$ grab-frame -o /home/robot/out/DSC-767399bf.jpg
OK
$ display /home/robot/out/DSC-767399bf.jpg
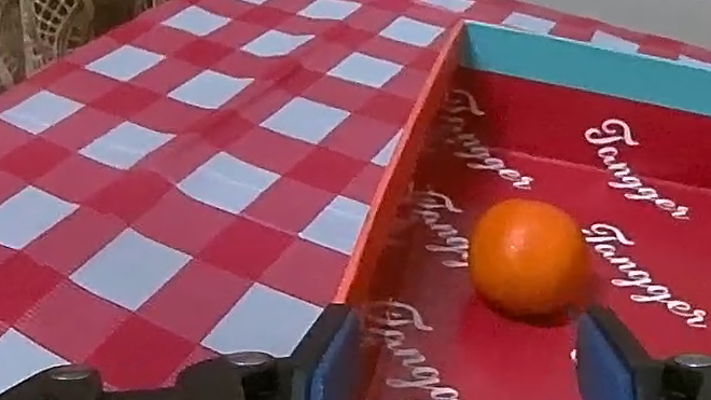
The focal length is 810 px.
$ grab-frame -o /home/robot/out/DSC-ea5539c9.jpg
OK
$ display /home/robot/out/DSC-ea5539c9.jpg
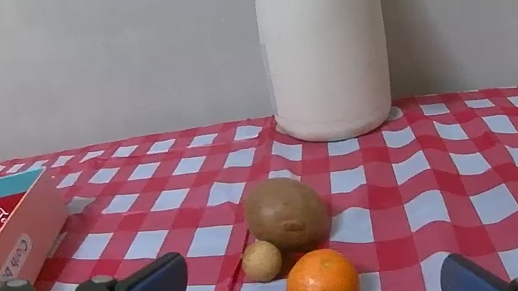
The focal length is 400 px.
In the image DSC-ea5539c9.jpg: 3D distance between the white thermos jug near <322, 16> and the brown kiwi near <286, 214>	0.184 m
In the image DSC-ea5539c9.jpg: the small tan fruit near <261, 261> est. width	0.024 m
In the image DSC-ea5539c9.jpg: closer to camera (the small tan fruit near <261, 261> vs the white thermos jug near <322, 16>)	The small tan fruit
